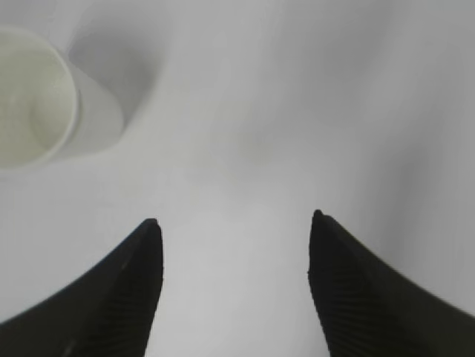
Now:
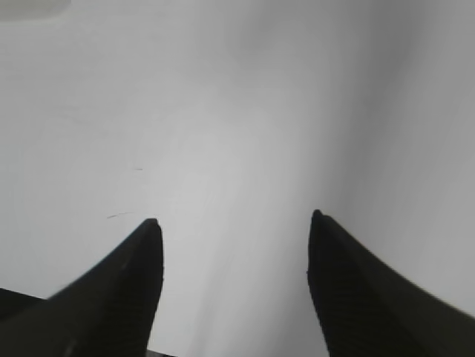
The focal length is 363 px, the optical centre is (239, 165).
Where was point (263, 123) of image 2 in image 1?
[269, 242]
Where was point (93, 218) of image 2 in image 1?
hidden
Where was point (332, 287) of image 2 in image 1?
on the gripper
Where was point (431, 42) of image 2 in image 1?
[437, 178]
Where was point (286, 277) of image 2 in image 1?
out of view
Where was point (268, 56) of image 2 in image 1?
[278, 176]
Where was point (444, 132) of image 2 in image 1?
[453, 268]
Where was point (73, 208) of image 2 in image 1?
hidden
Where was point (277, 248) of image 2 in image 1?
out of view
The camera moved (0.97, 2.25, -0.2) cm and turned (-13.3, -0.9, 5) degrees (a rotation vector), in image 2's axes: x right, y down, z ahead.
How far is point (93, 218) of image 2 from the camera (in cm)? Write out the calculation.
Same point in image 1: hidden, so can't triangulate
Depth by eye ≈ 29.5 cm
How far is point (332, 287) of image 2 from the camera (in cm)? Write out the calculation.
Same point in image 1: it moves with the camera, so can't triangulate
Depth by eye ≈ 9.8 cm
